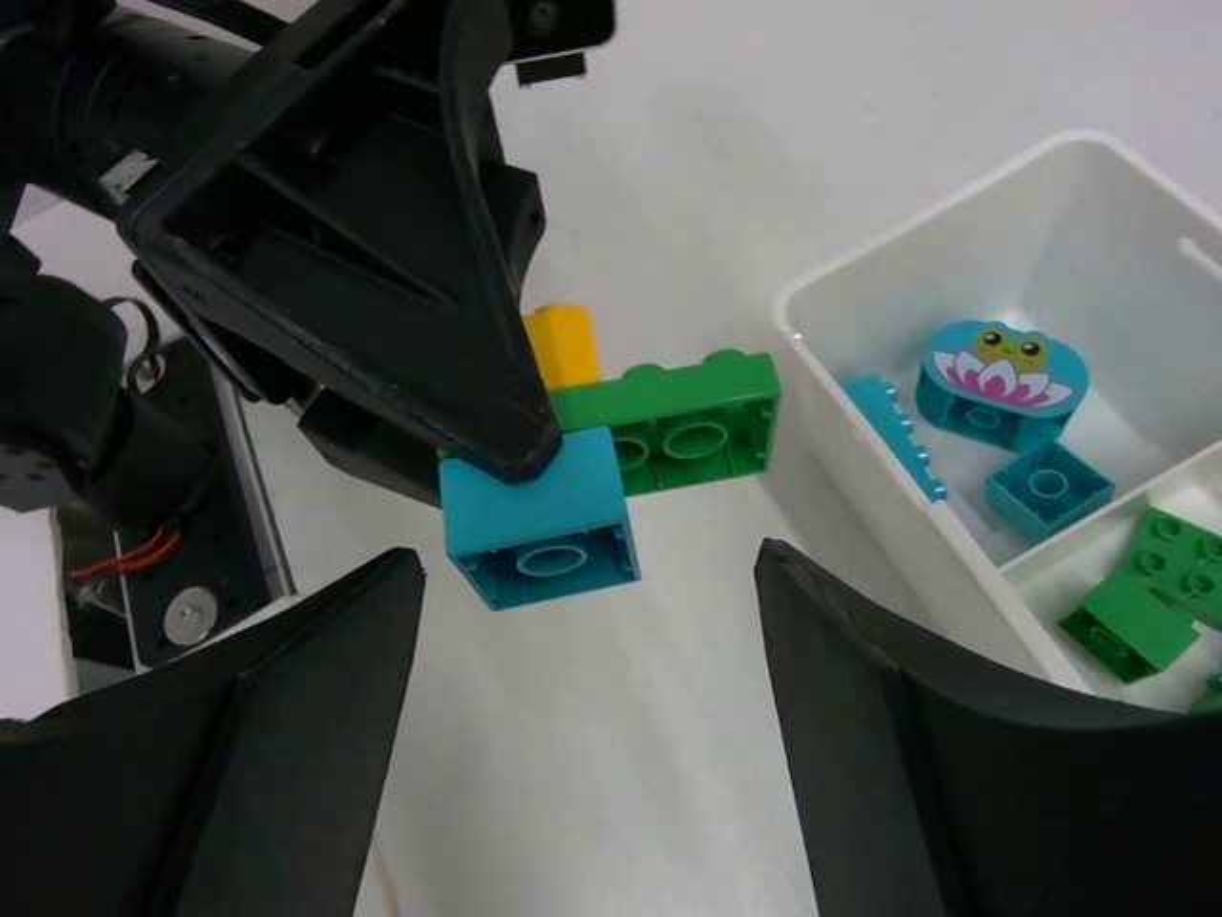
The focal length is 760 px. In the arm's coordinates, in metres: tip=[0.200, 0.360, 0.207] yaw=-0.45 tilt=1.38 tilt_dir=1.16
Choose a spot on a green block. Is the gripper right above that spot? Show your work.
Green block: pixel (690, 425)
Spot straight below the gripper: (588, 561)
Error right in the image: about 0.022 m
Error up in the image: about 0.021 m
Image right, in the arm's axes = (cos(yaw), sin(yaw)) = (cos(-0.45), sin(-0.45)) = (0.900, -0.435)
Image up, in the arm's axes = (-sin(yaw), cos(yaw)) = (0.435, 0.900)
Move = error right * image right + error up * image up = 0.022 * (0.900, -0.435) + 0.021 * (0.435, 0.900) = (0.029, 0.009) m
Target = tip + move = (0.200, 0.360) + (0.029, 0.009) = (0.229, 0.369) m
Distance to move = sqrt(0.029^2 + 0.009^2) = 0.030 m
Lined up (within 0.02 m)? 0.030 >= 0.02, so no
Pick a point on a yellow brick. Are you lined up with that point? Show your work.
Yellow brick: pixel (562, 329)
Spot straight below the gripper: (588, 561)
Error right in the image: about 0.000 m
Error up in the image: about 0.040 m
Image right, in the arm's axes = (cos(yaw), sin(yaw)) = (cos(-0.45), sin(-0.45)) = (0.900, -0.435)
Image up, in the arm's axes = (-sin(yaw), cos(yaw)) = (0.435, 0.900)
Move = error right * image right + error up * image up = 0.000 * (0.900, -0.435) + 0.040 * (0.435, 0.900) = (0.017, 0.036) m
Target = tip + move = (0.200, 0.360) + (0.017, 0.036) = (0.217, 0.396) m
Distance to move = sqrt(0.017^2 + 0.036^2) = 0.040 m
Lined up (within 0.02 m)? 0.040 >= 0.02, so no
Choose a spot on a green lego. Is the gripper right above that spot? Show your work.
Green lego: pixel (1173, 553)
Spot straight below the gripper: (588, 561)
Error right in the image: about 0.183 m
Error up in the image: about 0.048 m
Image right, in the arm's axes = (cos(yaw), sin(yaw)) = (cos(-0.45), sin(-0.45)) = (0.900, -0.435)
Image up, in the arm's axes = (-sin(yaw), cos(yaw)) = (0.435, 0.900)
Move = error right * image right + error up * image up = 0.183 * (0.900, -0.435) + 0.048 * (0.435, 0.900) = (0.186, -0.036) m
Target = tip + move = (0.200, 0.360) + (0.186, -0.036) = (0.386, 0.324) m
Distance to move = sqrt(0.186^2 + (-0.036)^2) = 0.189 m
Lined up (within 0.02 m)? 0.189 >= 0.02, so no
